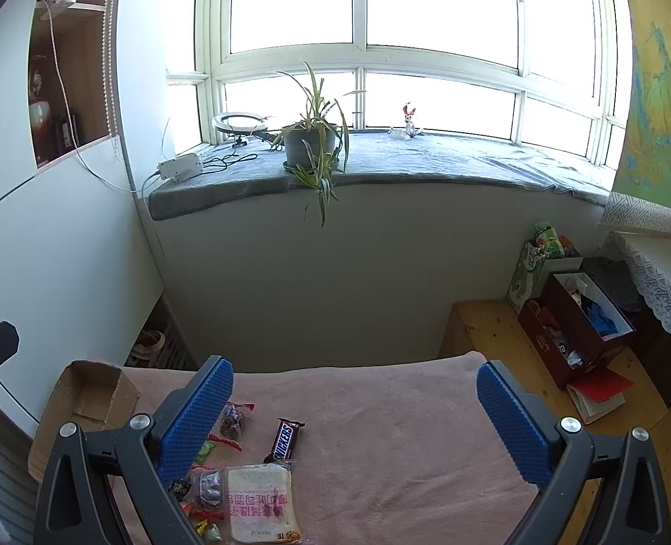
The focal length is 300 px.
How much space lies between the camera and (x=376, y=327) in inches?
40.52

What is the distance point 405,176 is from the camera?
2.456ft

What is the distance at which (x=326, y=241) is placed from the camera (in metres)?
0.83

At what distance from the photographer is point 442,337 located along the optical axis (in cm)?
110.8

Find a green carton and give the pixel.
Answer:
(533,266)

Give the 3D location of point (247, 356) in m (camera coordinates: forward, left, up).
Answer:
(1.038, 0.330, -0.311)

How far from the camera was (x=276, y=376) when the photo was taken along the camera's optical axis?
0.46 m

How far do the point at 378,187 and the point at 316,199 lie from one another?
167 millimetres

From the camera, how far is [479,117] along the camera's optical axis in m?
1.42

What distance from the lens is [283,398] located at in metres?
0.42

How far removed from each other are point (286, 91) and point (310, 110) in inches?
29.44

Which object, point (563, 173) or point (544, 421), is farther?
point (563, 173)

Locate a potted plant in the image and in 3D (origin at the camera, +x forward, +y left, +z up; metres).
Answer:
(312, 141), at (0.723, 0.064, 0.343)

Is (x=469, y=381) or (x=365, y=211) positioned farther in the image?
(x=365, y=211)

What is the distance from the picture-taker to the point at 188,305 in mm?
891

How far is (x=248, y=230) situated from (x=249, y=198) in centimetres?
9.3

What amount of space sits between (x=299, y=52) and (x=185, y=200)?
104.3 cm

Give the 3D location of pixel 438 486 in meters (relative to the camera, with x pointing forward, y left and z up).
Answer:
(0.291, -0.129, -0.276)

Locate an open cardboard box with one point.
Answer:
(92,390)

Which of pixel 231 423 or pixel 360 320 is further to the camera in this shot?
pixel 360 320
